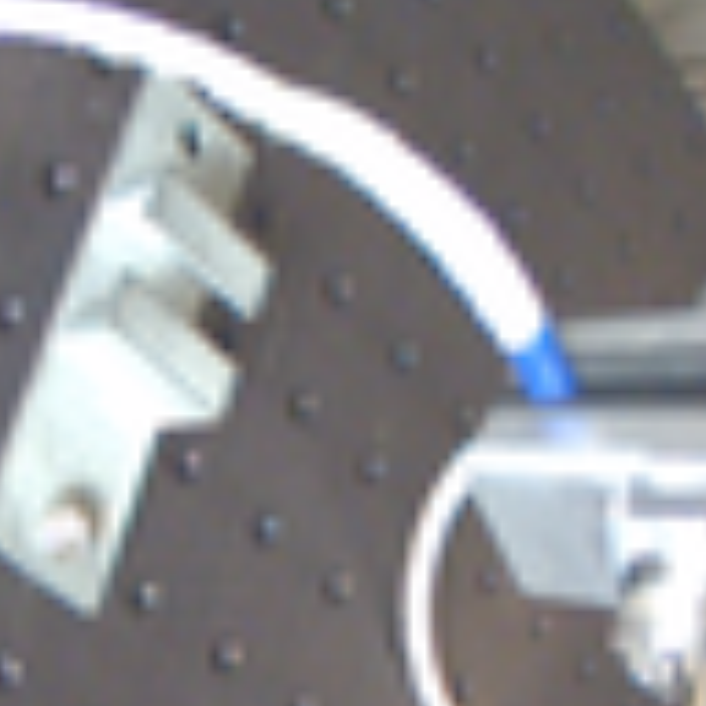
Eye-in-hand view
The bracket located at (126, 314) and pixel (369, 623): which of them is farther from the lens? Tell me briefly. That would be pixel (369, 623).
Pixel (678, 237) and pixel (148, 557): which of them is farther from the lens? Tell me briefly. That would be pixel (678, 237).
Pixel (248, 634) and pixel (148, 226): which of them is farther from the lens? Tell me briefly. That would be pixel (248, 634).
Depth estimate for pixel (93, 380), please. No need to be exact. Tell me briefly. About 24 cm from the camera.
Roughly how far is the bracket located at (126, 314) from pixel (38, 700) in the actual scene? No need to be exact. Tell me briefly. My estimate is 6 cm.
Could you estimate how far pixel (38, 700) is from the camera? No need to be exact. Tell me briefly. About 23 cm from the camera.
